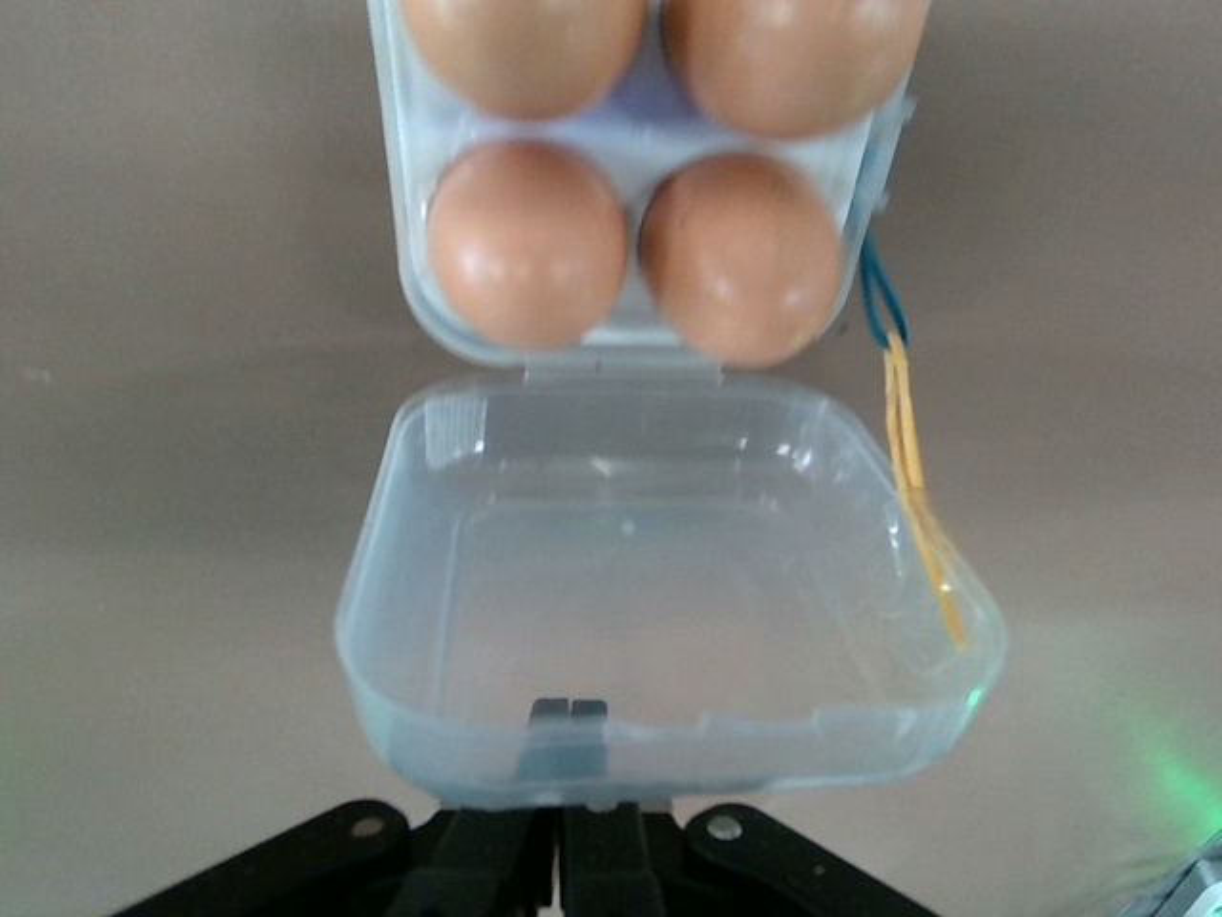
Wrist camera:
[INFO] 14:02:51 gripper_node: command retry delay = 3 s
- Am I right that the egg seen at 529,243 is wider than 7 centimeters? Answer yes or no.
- No.
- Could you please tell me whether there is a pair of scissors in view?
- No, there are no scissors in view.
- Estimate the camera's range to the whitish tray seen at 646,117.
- About 13.9 centimeters.
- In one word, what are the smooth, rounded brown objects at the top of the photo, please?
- Eggs
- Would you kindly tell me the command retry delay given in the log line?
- 3 s
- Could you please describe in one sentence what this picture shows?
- A black gripper is near the clear lid of an open plastic container holding brown eggs, with blue and yellow bands beside it on a greyish-brown surface.
